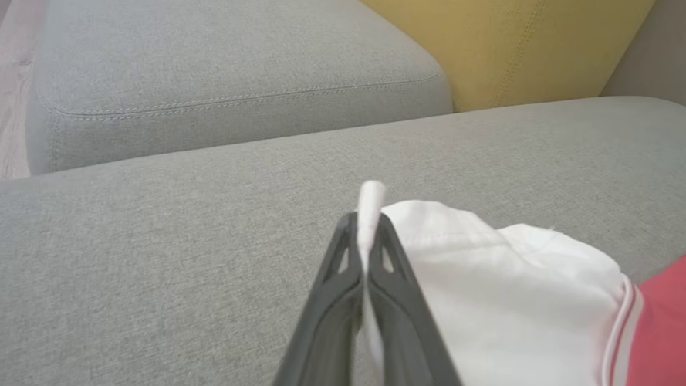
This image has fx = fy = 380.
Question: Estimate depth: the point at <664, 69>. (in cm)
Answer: Roughly 61.7 cm from the viewpoint.

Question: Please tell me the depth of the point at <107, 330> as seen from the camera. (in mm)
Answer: 177 mm or so.

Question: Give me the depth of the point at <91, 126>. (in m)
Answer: About 0.390 m.

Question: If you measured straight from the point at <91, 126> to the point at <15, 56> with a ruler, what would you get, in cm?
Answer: 109.2 cm or so.

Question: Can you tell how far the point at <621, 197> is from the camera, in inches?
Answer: Estimated at 11.4 in.

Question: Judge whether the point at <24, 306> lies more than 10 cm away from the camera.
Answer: yes

